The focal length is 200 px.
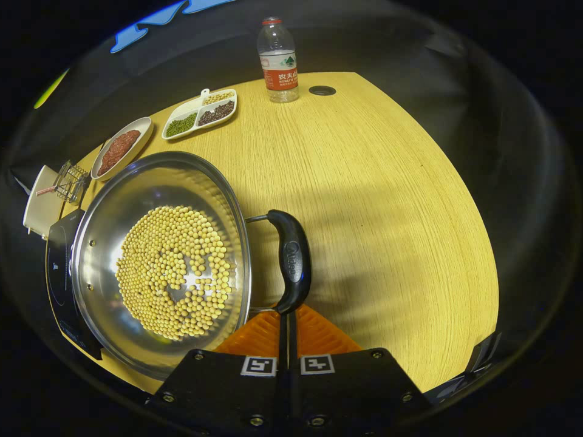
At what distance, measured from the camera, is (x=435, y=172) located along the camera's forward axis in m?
0.211

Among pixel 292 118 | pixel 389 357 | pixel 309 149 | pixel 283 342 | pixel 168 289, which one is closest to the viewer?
pixel 389 357

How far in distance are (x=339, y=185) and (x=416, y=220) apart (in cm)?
10.1

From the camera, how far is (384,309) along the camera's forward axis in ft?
0.494

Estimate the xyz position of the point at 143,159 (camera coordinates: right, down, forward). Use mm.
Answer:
(-183, -85, 179)

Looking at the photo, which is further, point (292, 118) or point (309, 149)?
point (292, 118)

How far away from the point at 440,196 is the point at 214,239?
279 millimetres

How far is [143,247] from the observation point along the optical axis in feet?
0.648

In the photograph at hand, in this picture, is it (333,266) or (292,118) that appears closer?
(333,266)

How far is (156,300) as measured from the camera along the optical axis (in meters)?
0.169

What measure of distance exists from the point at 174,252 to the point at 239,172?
0.457 feet

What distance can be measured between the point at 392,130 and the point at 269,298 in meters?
0.317

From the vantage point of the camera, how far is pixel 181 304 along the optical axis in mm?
166

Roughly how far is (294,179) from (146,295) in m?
0.248

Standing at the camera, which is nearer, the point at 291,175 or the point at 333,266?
the point at 333,266

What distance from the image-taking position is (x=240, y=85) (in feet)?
1.187

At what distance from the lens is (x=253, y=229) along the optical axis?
0.657ft

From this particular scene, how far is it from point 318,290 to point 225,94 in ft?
1.489

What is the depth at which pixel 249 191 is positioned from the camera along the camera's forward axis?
223 millimetres

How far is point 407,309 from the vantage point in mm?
147

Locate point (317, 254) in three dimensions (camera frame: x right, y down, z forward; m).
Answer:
(0.026, 0.039, 0.184)

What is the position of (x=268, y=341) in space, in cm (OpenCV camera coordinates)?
(-1.2, 7.5, 8.4)

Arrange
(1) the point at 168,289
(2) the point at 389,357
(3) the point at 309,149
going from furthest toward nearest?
(3) the point at 309,149, (1) the point at 168,289, (2) the point at 389,357
